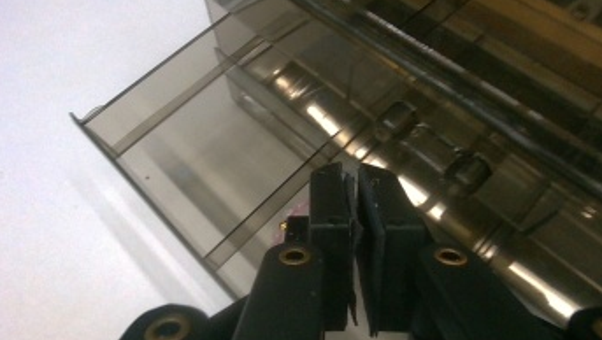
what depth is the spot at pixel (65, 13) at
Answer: 271 millimeters
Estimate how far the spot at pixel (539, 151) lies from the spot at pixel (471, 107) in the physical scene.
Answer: 20 millimeters
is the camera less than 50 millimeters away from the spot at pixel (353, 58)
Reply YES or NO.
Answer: NO
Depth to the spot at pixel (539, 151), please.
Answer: 91 millimeters
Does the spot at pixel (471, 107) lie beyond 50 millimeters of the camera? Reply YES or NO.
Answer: YES
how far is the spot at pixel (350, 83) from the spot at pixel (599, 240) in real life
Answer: 85 millimeters
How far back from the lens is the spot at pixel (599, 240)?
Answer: 95 millimeters
